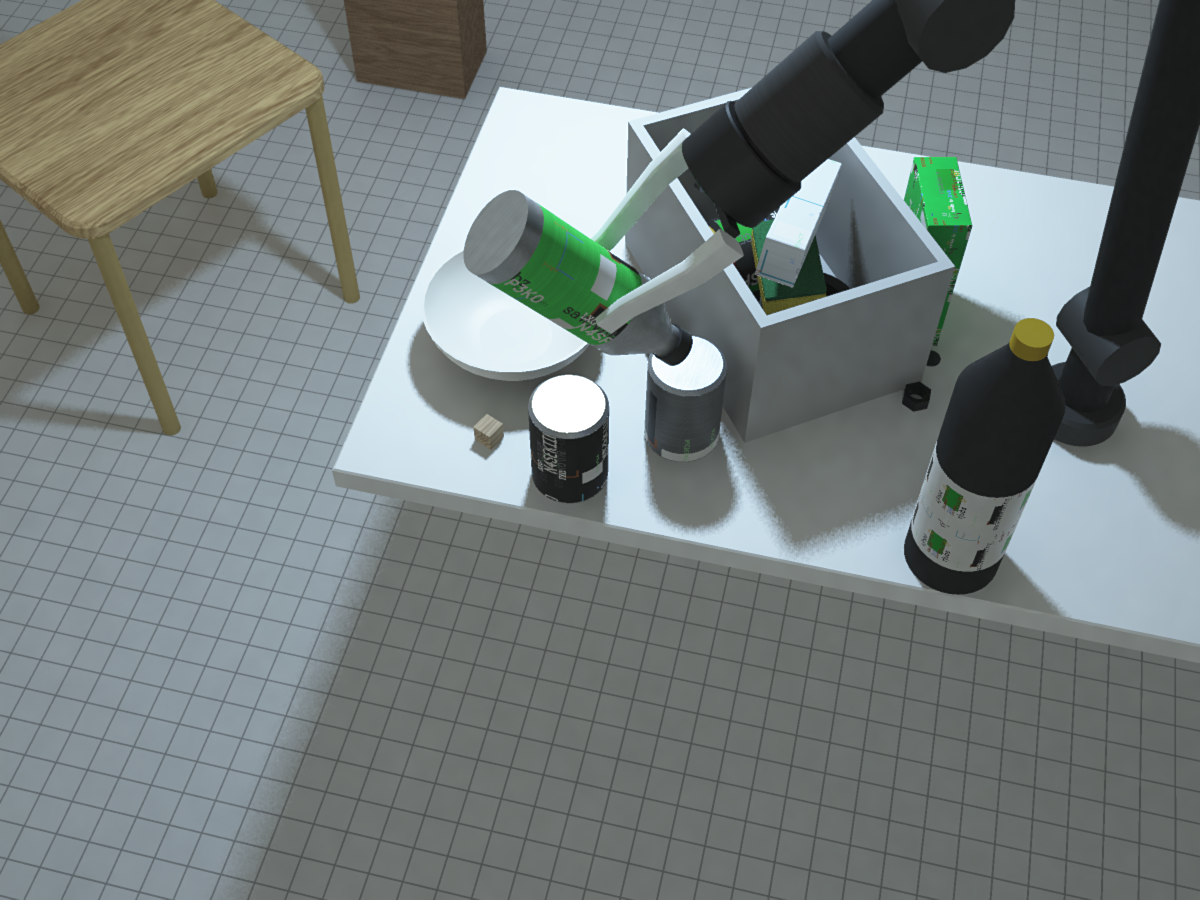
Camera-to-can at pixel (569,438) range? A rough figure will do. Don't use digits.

one hundred twenty-eight centimetres

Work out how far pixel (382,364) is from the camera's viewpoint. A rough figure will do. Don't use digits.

one hundred forty-seven centimetres

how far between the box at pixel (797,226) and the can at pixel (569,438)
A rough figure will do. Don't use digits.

twenty-nine centimetres

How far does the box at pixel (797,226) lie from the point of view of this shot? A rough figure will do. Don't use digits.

one hundred thirty-two centimetres

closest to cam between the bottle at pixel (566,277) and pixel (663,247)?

the bottle at pixel (566,277)

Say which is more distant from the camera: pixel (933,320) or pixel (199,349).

pixel (199,349)

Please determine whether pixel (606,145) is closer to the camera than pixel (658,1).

yep

